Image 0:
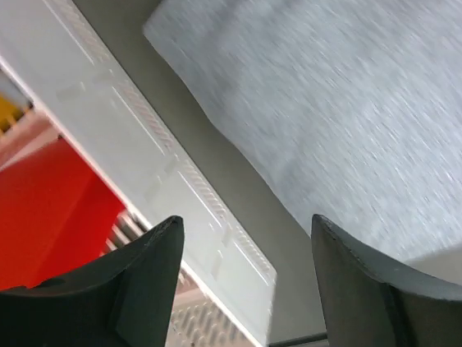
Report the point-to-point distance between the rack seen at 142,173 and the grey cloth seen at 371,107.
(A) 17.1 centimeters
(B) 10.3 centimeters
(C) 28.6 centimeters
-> A
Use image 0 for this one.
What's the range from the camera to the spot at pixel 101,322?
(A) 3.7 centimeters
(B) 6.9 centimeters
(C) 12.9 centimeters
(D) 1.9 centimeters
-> B
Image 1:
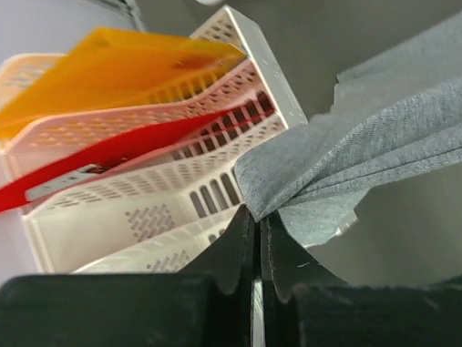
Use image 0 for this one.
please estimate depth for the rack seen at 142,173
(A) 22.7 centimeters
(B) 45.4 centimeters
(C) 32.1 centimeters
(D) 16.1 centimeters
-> A
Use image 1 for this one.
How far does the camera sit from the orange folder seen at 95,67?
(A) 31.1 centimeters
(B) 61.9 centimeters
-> A
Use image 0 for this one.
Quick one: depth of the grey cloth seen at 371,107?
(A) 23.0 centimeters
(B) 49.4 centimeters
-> A
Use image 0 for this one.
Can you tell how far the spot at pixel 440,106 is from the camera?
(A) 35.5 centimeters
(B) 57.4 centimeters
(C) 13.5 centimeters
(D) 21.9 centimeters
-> D
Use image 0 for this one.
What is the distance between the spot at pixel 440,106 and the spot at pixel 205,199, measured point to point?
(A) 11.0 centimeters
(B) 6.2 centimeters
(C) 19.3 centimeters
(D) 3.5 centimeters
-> C
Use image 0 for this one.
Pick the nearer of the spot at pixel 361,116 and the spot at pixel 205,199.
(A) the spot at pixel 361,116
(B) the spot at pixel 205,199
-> A
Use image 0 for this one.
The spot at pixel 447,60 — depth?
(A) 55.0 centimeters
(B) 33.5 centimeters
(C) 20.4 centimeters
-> C
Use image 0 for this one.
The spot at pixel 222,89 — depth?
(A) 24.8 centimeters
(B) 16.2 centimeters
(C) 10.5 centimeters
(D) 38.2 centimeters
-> A
